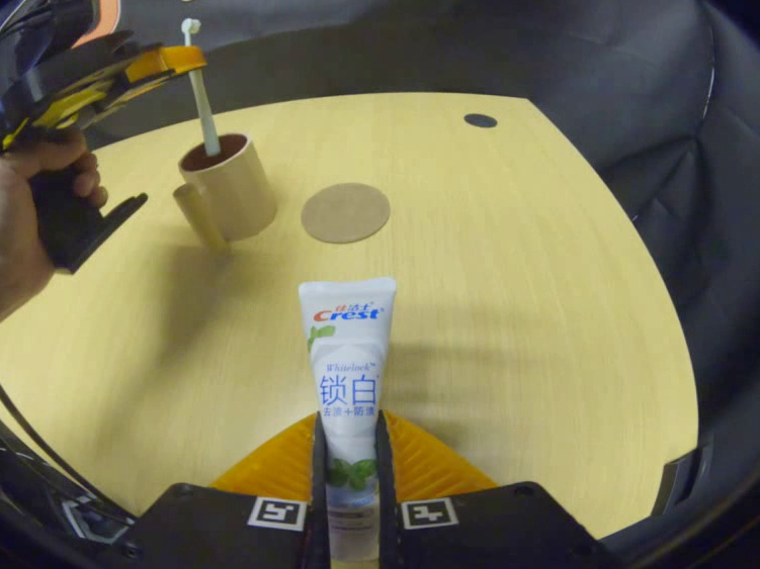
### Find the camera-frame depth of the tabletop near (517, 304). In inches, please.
9.9 inches or so.

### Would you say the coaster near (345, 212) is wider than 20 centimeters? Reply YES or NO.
NO.

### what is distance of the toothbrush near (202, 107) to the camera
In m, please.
Somewhere near 0.230 meters.

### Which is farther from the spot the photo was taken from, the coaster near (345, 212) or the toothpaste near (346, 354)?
I'd go with the coaster.

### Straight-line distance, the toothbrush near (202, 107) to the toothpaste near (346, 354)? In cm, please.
~26.3 centimeters

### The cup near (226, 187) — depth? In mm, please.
About 275 millimeters.

